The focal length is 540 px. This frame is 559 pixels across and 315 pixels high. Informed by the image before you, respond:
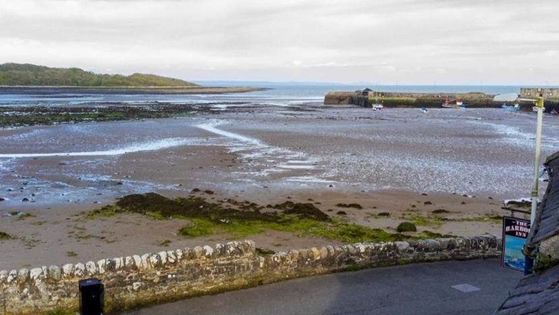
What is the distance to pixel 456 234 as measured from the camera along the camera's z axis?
54.8 feet

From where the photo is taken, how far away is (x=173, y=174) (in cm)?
2648

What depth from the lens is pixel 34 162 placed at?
2903 cm

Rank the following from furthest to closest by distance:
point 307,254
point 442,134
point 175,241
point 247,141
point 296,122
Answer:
point 296,122
point 442,134
point 247,141
point 175,241
point 307,254

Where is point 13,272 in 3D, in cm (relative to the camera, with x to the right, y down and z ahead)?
(-460, 199, 932)

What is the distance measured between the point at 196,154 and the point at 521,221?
25526 millimetres

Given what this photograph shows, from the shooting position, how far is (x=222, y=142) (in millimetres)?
39003

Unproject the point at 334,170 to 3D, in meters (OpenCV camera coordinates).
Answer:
(2.89, 0.69, 28.47)

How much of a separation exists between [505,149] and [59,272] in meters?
34.9

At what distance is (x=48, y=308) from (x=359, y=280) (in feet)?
20.0

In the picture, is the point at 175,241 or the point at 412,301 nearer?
the point at 412,301

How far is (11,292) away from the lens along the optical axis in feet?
30.2

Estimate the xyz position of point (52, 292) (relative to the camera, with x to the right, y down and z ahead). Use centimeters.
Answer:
(-398, 236, 946)

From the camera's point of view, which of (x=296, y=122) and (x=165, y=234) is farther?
(x=296, y=122)

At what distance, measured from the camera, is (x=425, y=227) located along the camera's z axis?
697 inches

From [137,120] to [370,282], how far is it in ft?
154

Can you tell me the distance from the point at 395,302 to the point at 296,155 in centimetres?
2361

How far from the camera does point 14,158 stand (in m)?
30.4

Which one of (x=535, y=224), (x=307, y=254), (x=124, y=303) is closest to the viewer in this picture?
(x=535, y=224)

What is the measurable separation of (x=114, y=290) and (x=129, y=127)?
1590 inches

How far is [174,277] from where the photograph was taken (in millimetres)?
10301

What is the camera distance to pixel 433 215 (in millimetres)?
19594
